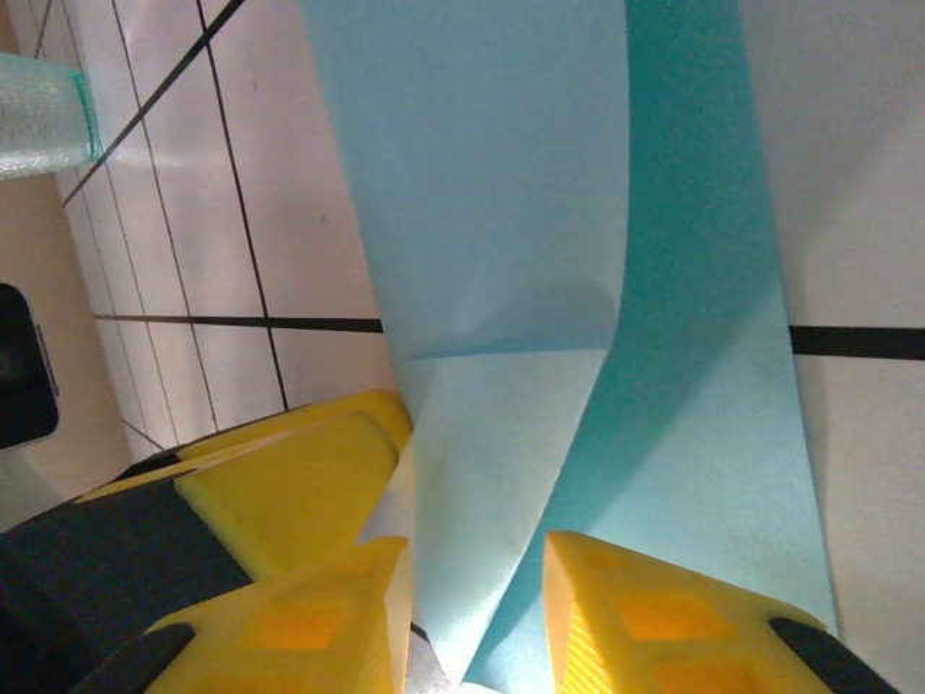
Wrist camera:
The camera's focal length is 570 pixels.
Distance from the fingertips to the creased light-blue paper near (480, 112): 8.2cm.
